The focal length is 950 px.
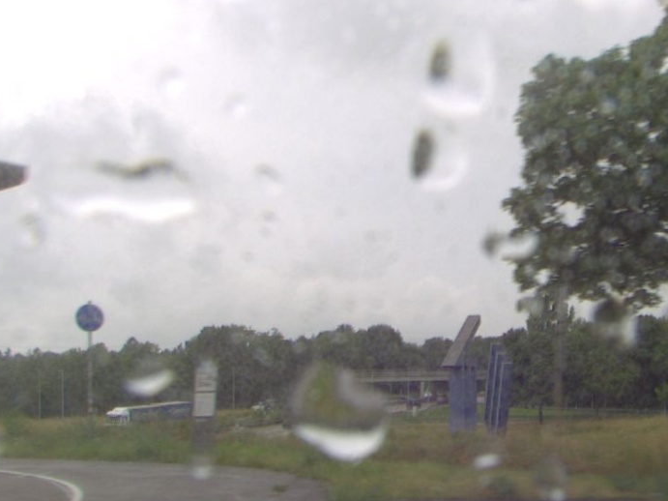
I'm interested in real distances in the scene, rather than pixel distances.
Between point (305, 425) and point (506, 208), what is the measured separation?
6.97 meters

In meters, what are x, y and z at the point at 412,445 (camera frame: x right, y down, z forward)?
(1.69, 4.01, 20.11)

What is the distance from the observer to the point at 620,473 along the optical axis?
1757 cm

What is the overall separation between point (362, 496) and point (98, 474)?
595cm

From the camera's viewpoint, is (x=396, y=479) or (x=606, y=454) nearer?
(x=396, y=479)

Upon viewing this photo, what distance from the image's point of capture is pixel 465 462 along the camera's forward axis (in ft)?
61.4

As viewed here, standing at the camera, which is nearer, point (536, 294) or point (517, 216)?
point (536, 294)

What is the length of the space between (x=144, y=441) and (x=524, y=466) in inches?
330

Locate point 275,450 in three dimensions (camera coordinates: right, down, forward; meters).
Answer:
(-1.30, 4.33, 21.48)

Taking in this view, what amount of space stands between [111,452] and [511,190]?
10.9 meters

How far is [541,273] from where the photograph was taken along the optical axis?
63.8 ft

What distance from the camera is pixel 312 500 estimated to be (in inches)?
592

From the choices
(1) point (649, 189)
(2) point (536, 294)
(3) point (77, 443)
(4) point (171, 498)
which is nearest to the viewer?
(4) point (171, 498)

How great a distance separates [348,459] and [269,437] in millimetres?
5790

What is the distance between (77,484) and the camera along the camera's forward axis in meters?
16.9

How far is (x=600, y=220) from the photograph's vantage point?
63.4 feet

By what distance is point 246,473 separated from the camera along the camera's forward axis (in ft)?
59.3

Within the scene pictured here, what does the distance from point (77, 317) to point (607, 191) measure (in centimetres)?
1150

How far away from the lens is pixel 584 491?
14694mm

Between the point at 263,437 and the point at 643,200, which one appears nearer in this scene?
the point at 643,200

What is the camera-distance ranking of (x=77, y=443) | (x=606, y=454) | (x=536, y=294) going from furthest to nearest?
(x=77, y=443), (x=536, y=294), (x=606, y=454)

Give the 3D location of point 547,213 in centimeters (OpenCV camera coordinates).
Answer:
(473, -81, 2086)

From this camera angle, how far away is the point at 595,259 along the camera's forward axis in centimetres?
1929
